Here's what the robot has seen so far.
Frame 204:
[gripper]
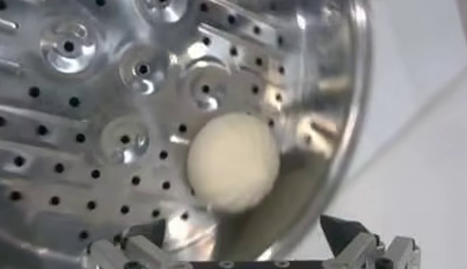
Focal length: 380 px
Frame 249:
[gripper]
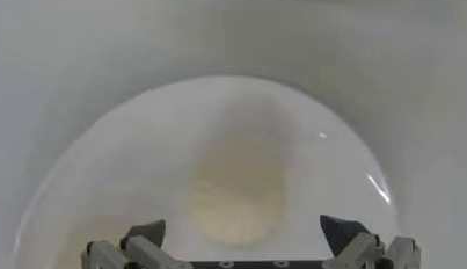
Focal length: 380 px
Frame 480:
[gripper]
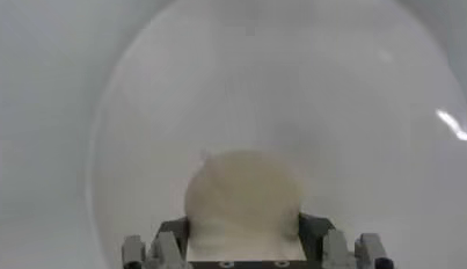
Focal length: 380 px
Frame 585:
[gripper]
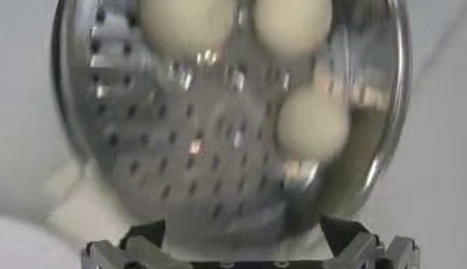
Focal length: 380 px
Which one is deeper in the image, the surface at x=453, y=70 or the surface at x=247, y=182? The surface at x=453, y=70.
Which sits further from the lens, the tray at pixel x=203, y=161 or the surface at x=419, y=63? The surface at x=419, y=63.
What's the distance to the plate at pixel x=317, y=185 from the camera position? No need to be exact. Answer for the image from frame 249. 13 inches.
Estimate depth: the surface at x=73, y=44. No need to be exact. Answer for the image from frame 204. 10 inches.
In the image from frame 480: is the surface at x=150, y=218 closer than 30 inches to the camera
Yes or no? Yes.
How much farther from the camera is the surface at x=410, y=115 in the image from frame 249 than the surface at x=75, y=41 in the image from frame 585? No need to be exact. 4 inches.
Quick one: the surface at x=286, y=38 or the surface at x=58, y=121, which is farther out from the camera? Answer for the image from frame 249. The surface at x=286, y=38.
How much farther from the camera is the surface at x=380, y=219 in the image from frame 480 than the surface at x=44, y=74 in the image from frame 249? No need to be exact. 2 inches.
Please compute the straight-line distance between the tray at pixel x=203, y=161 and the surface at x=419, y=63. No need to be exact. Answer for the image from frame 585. 20 inches.
